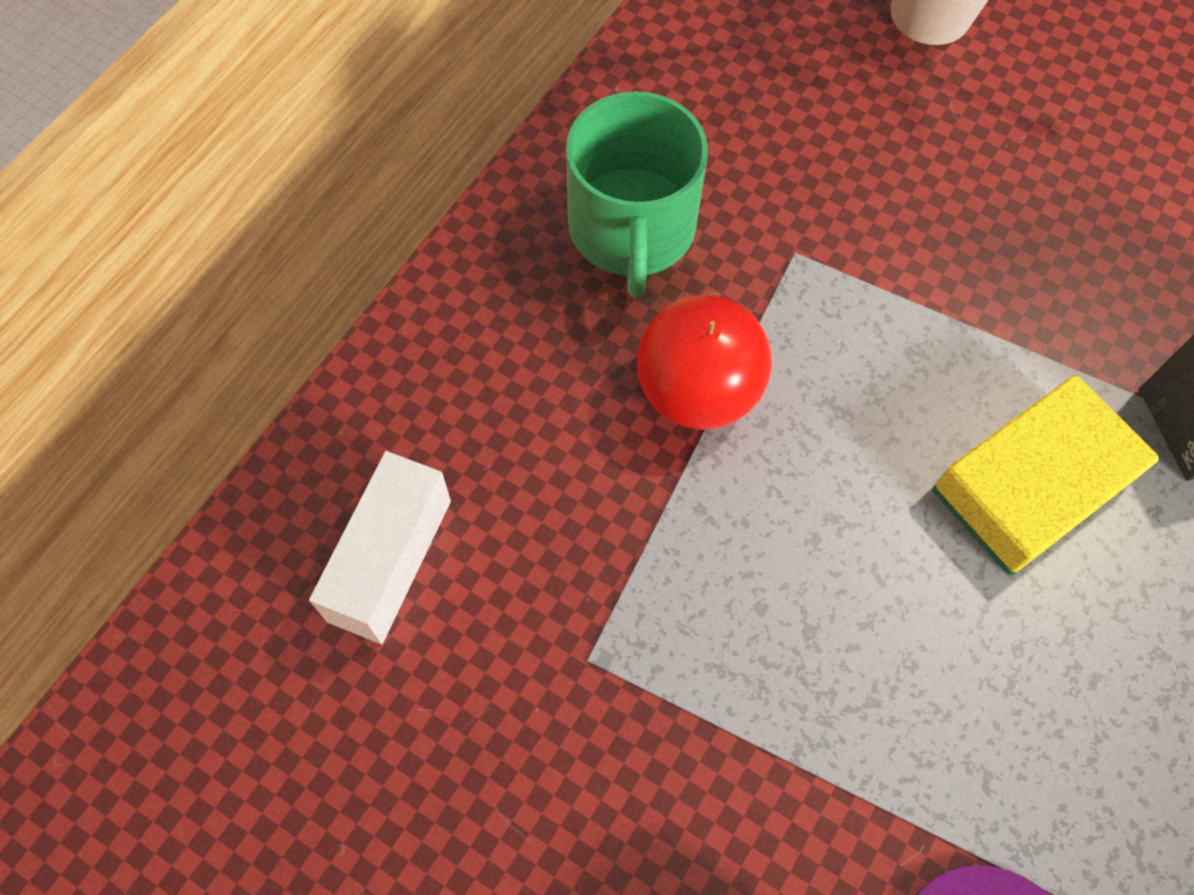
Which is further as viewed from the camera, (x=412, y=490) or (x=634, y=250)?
(x=634, y=250)

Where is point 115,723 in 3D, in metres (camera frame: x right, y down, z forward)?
(-0.259, 0.149, 0.606)

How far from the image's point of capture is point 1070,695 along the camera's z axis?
61.6 cm

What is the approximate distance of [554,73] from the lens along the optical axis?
1.142 metres

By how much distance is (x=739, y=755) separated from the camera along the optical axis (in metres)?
0.603

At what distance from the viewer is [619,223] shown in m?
0.670

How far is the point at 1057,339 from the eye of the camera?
2.317 feet

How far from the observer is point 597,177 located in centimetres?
74.6

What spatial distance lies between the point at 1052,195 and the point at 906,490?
245 mm

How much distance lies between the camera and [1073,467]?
2.072 ft

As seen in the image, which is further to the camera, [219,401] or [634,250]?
[219,401]

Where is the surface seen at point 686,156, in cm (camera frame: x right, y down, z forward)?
(5.6, -18.4, 71.0)

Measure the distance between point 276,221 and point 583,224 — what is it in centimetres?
27.8

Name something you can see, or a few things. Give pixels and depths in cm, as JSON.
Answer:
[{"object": "sponge", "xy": [1043, 473], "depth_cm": 63.0}]

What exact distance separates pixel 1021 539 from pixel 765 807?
0.201 meters

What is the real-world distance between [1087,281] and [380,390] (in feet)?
1.492

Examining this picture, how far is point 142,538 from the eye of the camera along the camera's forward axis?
909mm
